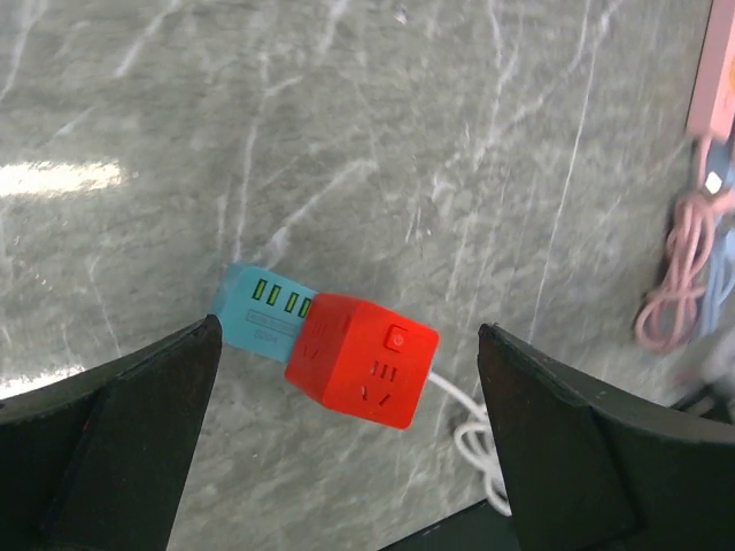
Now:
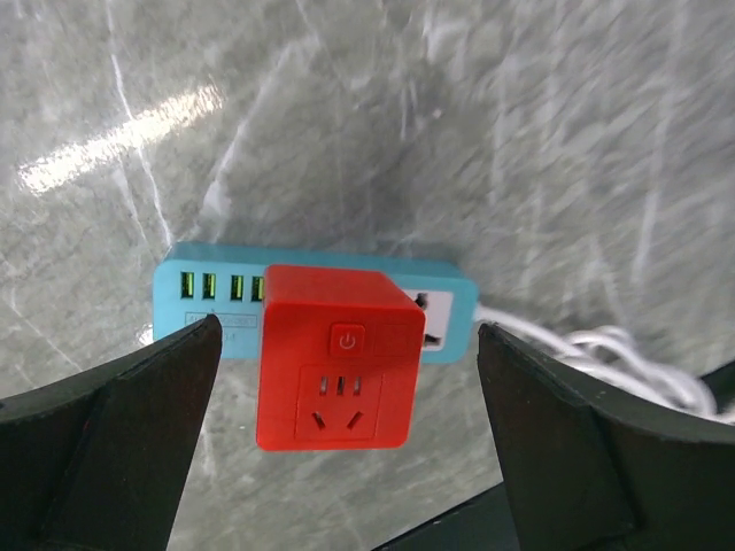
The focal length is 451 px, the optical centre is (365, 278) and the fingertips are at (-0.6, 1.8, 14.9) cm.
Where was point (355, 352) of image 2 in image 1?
[399, 350]
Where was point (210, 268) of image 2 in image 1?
[280, 281]
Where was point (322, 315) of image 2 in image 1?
[387, 318]
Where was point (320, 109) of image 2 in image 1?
[365, 205]
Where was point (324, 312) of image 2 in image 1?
[389, 316]
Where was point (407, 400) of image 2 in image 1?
[416, 394]
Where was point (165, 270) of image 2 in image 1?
[248, 273]
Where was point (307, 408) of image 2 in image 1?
[360, 381]
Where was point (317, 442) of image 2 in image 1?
[359, 409]
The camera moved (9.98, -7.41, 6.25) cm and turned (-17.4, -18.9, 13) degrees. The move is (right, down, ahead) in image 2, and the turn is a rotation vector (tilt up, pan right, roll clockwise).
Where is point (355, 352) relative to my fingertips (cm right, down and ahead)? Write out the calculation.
In image 1: (399, 350)
Lens distortion: small
Without the rotation = (399, 350) rotated by (17.4, 18.9, -13) degrees = (559, 183)
Disparity in x = 559 - 355 = 204 px
Pixels from centre = 559 - 365 = 194 px
Depth = (focal length · move right - pixels from centre · move ahead) / disparity = (451 · 9.98 - 194 · 6.25) / 204 = (4500.98 - 1212.5) / 204 = 3288.48 / 204 = 16.1 cm
Right of the camera = (x - centre x) · depth / focal length = (355 - 365) · 16.1 / 451 = -0.4 cm
Down from the camera = (y - centre y) · depth / focal length = (352 - 278) · 16.1 / 451 = 2.6 cm
Offset = (right, down, depth) - fingertips = (-0.4, 2.6, 16.1) - (-0.6, 1.8, 14.9) = (0.2, 0.8, 1.2) cm
Would the fingertips close on that exact spot? maybe
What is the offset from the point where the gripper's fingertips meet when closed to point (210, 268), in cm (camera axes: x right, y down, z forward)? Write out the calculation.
In image 1: (280, 281)
Lens distortion: small
Without the rotation = (280, 281) rotated by (17.4, 18.9, -13) degrees = (416, 143)
Disparity in x = 416 - 210 = 206 px
Pixels from centre = 416 - 365 = 51 px
Depth = (focal length · move right - pixels from centre · move ahead) / disparity = (451 · 9.98 - 51 · 6.25) / 206 = (4500.98 - 318.75) / 206 = 4182.23 / 206 = 20.3 cm
Right of the camera = (x - centre x) · depth / focal length = (210 - 365) · 20.3 / 451 = -7.0 cm
Down from the camera = (y - centre y) · depth / focal length = (268 - 278) · 20.3 / 451 = -0.5 cm
Offset = (right, down, depth) - fingertips = (-7.0, -0.5, 20.3) - (-0.6, 1.8, 14.9) = (-6.4, -2.3, 5.4) cm
Would the fingertips close on that exact spot? no
